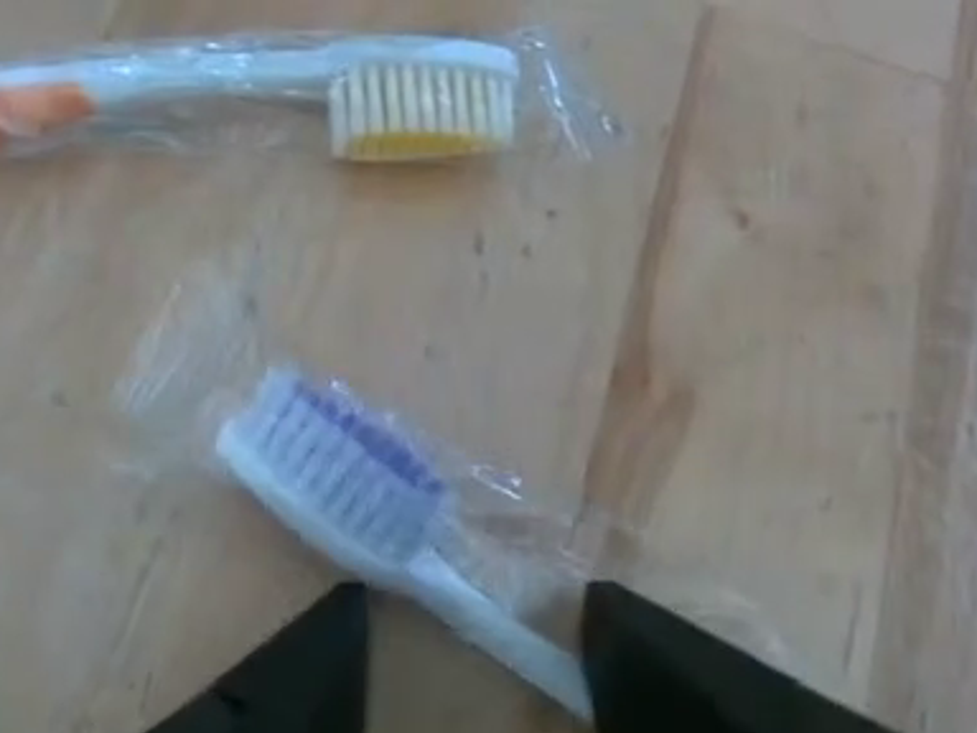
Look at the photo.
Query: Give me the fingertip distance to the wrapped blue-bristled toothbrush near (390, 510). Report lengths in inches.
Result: 0.7in.
